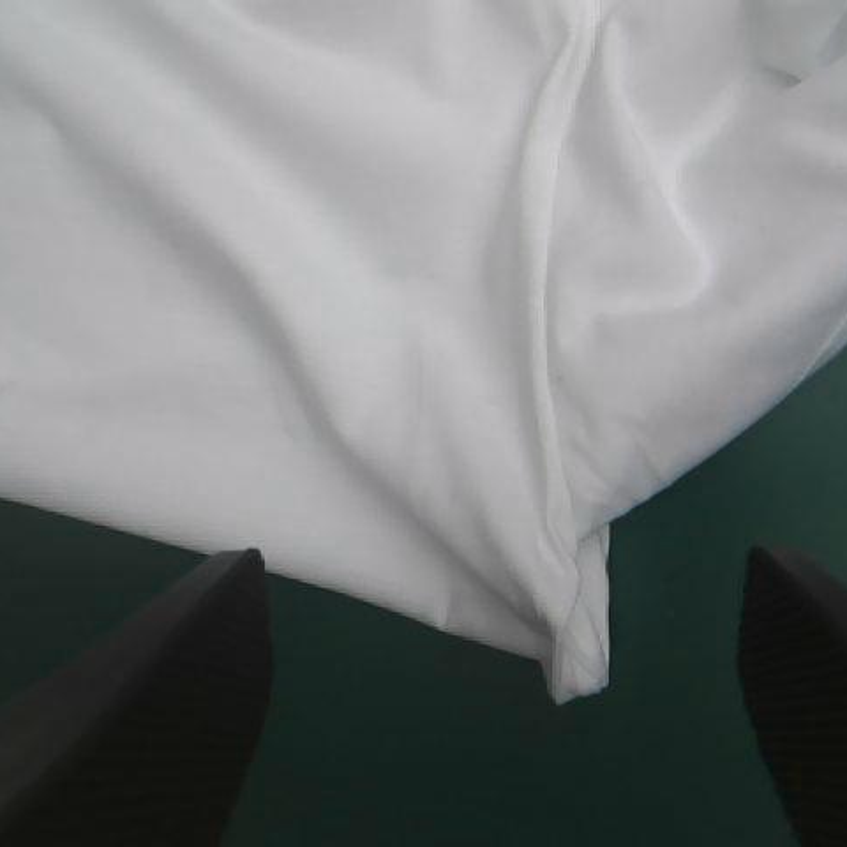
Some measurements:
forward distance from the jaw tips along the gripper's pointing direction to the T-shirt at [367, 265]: 6.4 in
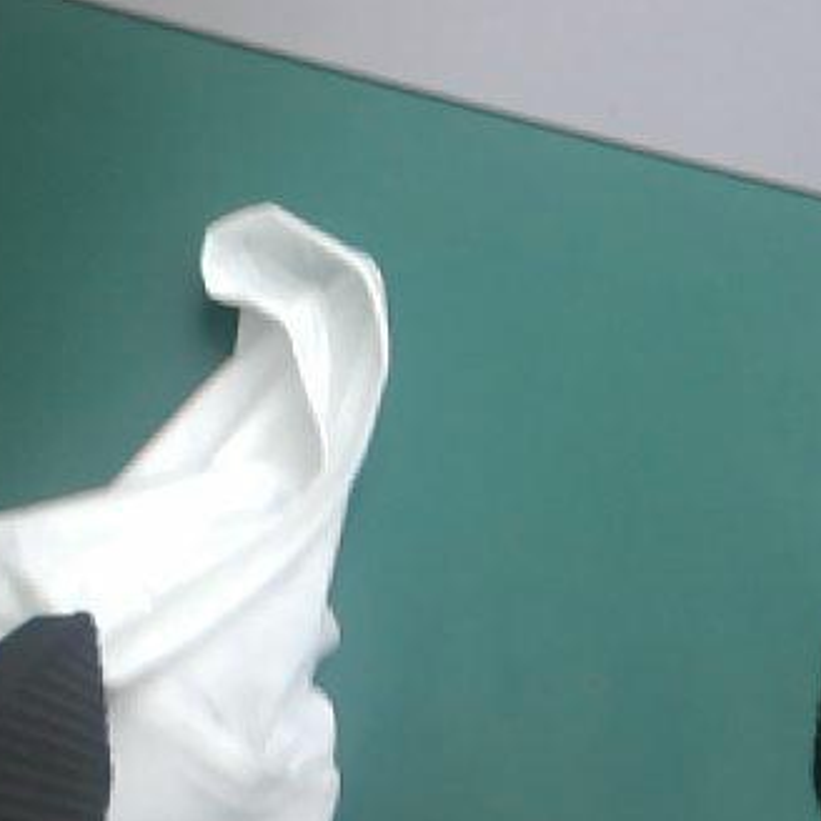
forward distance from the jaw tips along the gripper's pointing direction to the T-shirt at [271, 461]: 7.7 in
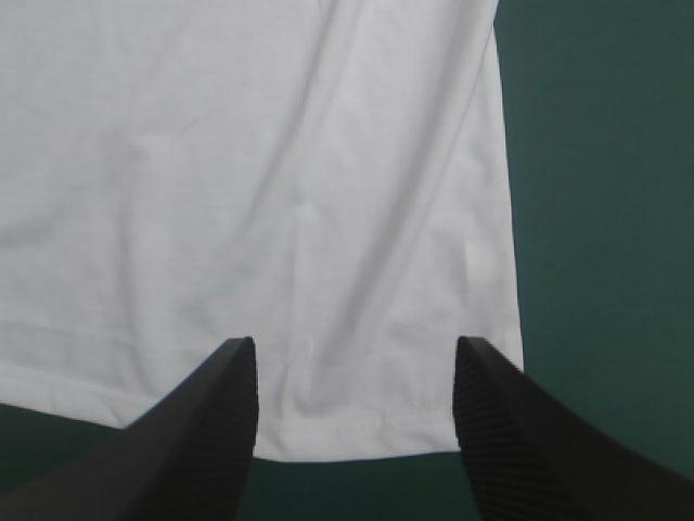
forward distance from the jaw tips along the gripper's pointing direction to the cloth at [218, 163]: 6.9 in
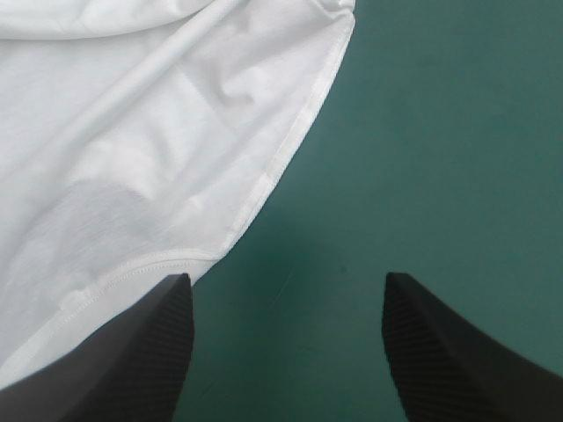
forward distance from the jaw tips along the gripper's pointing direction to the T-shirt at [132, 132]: 6.6 in
